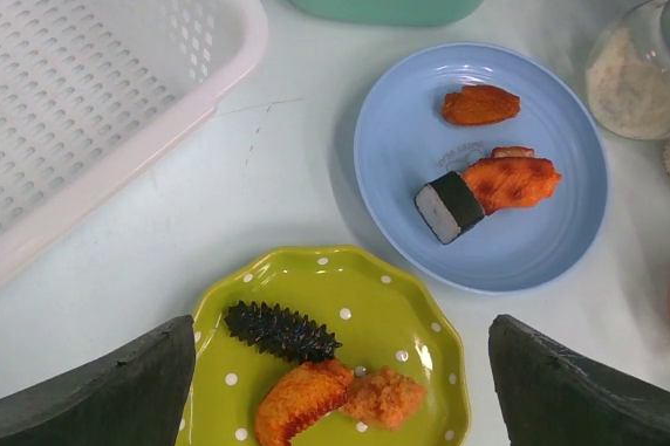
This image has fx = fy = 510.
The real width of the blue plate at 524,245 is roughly 19.5 centimetres.
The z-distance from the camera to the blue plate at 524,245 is 38.2 centimetres.
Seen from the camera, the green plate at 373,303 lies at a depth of 34.7 centimetres.
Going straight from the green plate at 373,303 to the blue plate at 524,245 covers 12.8 centimetres.
